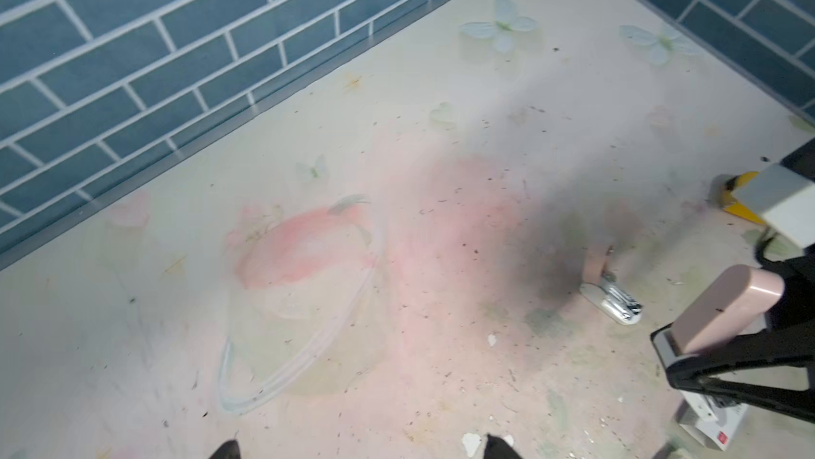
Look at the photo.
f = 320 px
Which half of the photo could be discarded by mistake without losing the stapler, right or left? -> left
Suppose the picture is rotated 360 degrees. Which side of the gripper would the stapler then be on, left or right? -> right
